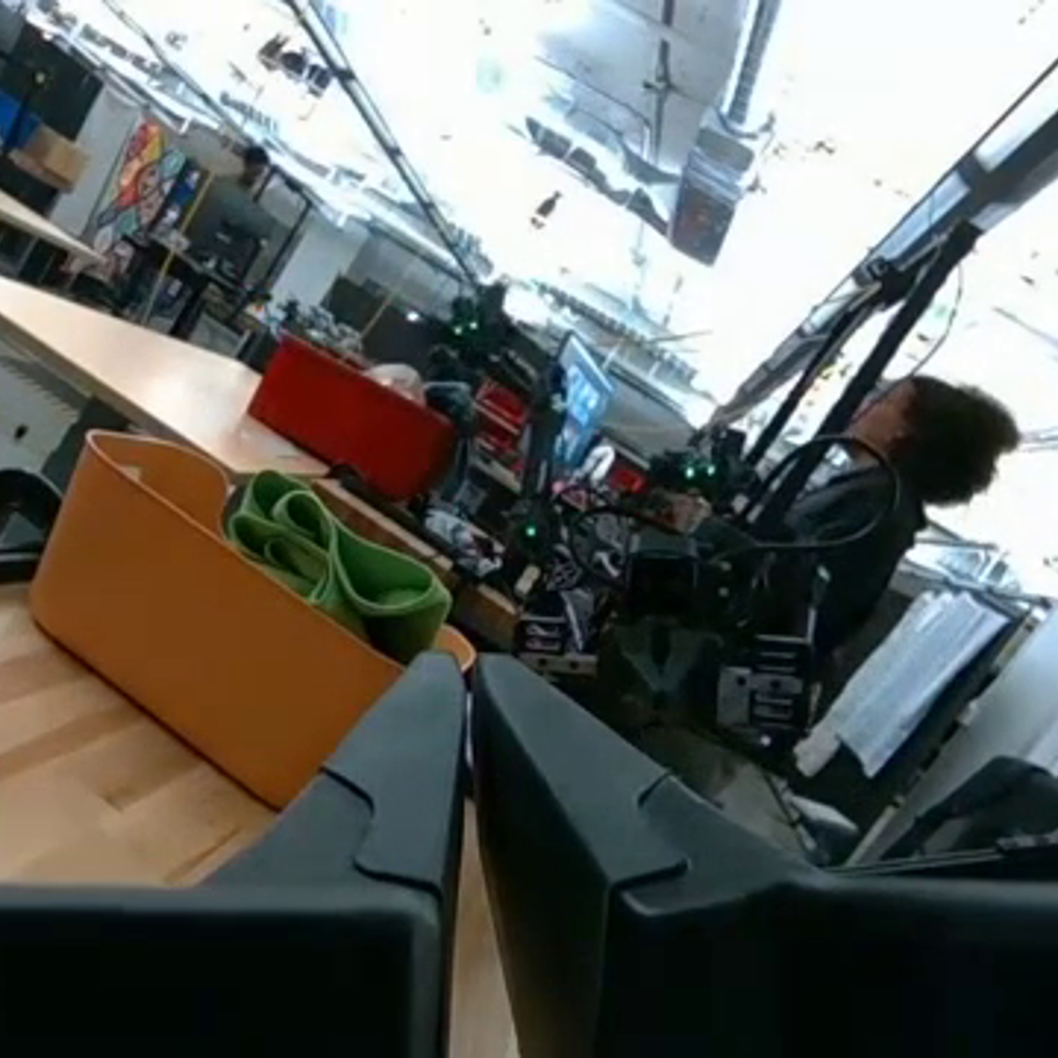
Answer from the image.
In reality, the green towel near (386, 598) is 45 millimeters wide.
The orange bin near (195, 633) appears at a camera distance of 554 millimeters.
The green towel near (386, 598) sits 546 millimeters from the camera.
